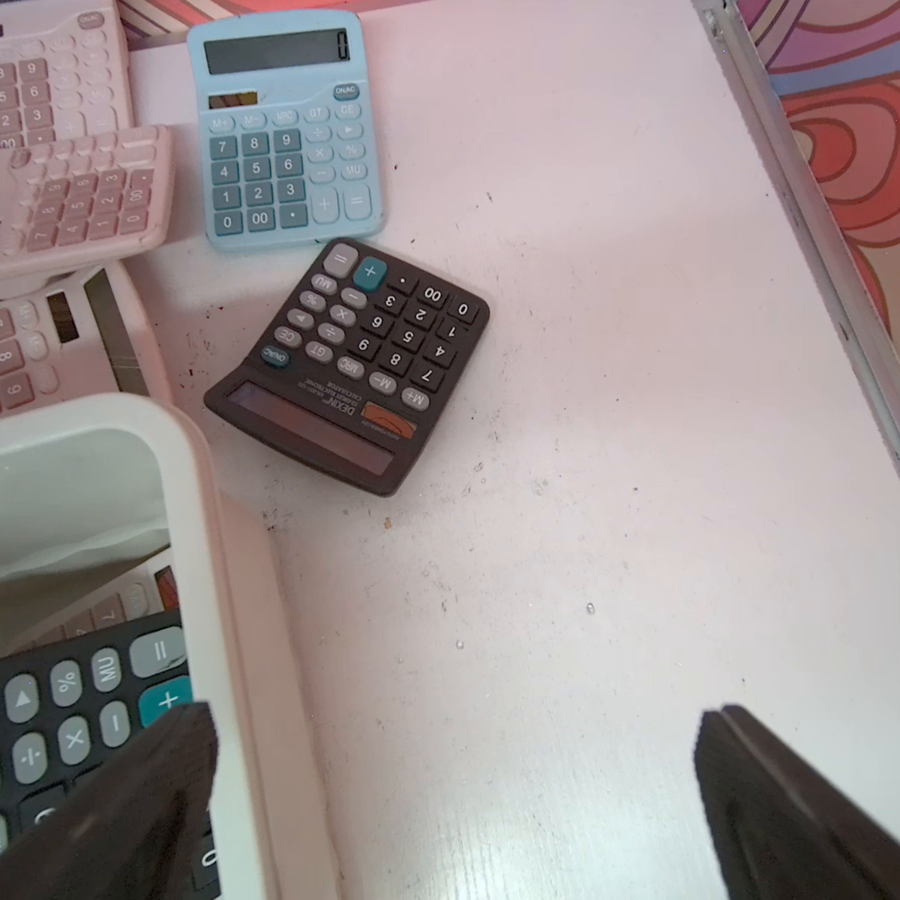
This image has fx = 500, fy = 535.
A vertical line starts at the photo's centre and slides sideways. To cross the blue calculator at (283, 76) before reaching a side edge, which way should it slide, right or left?
Left.
If a horizontal line swept down the image from its top edge, which would it touch first, the black calculator at (337, 391) or the blue calculator at (283, 76)?
The blue calculator.
Suppose the black calculator at (337, 391) was the goal and the gripper had been traveling to the right as the camera sees it. Has it stopped short or overshot?
Overshot.
Assuming grippers parked at each side edge of the image and the closer one picks things up, will the left gripper pick up the blue calculator at (283, 76)?
Yes.
